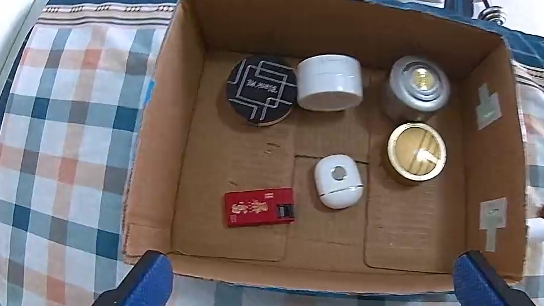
### How wide is the small red packet near (263, 205) where the fingers would close on it? Reply in plain English.
It's about 3.4 centimetres across.

### longest dimension the small red packet near (263, 205)
Reply in plain English.
Around 6.7 centimetres, longest side.

### From where this photo was taken, how far away is the cardboard box near (400, 240)? Reply in plain English.
34.5 centimetres.

